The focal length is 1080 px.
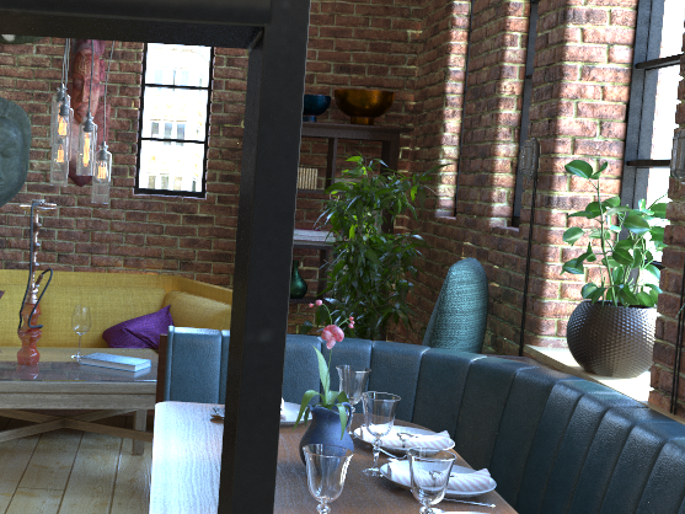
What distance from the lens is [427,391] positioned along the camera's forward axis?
3688mm

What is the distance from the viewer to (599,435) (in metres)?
3.03

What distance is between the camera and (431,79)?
5.92 metres

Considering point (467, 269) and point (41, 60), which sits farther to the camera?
point (41, 60)

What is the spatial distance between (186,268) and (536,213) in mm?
2574

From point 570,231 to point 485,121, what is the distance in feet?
4.06

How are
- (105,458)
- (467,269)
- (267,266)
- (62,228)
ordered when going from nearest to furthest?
(267,266), (467,269), (105,458), (62,228)

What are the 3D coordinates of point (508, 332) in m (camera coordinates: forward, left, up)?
(4.41, -0.63, -0.29)

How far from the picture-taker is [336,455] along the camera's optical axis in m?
2.18

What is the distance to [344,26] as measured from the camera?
20.4 ft

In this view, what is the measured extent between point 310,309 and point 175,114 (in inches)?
54.1

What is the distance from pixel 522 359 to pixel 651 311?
0.55 m

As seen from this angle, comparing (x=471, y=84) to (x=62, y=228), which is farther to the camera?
(x=62, y=228)

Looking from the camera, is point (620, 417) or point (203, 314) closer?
point (620, 417)

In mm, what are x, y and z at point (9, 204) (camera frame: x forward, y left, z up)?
(5990, 1894, 298)

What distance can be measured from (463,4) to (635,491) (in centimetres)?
340

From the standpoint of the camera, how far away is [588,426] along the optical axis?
10.2 feet

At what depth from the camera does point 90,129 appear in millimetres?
4444

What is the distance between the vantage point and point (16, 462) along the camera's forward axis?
187 inches

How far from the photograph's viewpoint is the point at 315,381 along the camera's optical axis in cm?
372

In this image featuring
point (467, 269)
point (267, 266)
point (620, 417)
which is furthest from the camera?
point (467, 269)

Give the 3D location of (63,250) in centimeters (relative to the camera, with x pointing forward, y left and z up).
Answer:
(606, 159, 4)

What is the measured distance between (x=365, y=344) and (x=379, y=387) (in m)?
0.16
